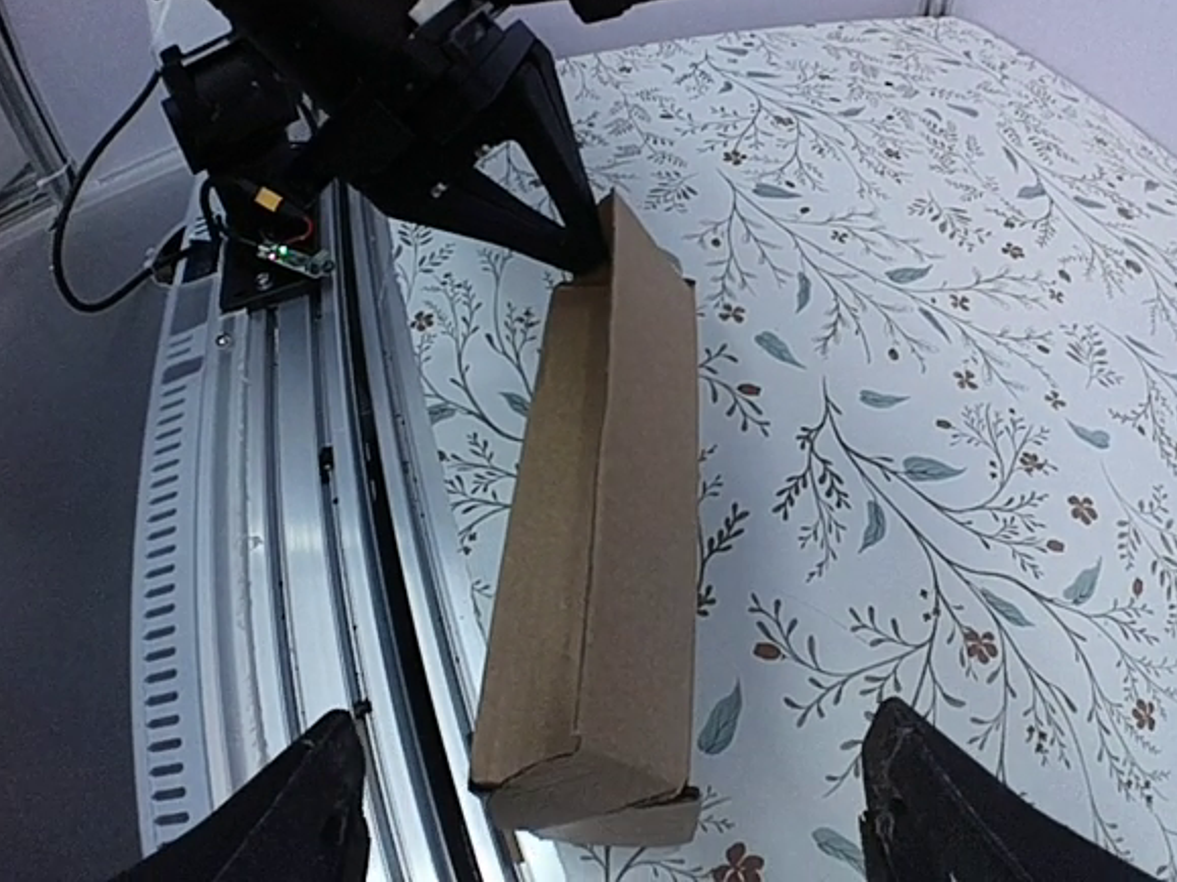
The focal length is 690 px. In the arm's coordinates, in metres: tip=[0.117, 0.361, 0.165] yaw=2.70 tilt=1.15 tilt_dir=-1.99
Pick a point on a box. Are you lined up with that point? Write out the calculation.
Box: pixel (582, 750)
Going straight down, the gripper lands at: (627, 790)
Offset right in the picture ≈ -0.007 m
Offset up in the picture ≈ 0.006 m
Picture right, in the arm's axes = (cos(yaw), sin(yaw)) = (cos(2.70), sin(2.70)) = (-0.904, 0.427)
Picture up, in the arm's axes = (-sin(yaw), cos(yaw)) = (-0.427, -0.904)
Move = offset right · picture right + offset up · picture up = -0.007 · (-0.904, 0.427) + 0.006 · (-0.427, -0.904) = (0.004, -0.008) m
New position = tip + move = (0.117, 0.361) + (0.004, -0.008) = (0.121, 0.353) m
Length of the move = √(0.004² + (-0.008)²) = 0.009 m
Lined up (within 0.02 m)? 0.009 < 0.02, so yes
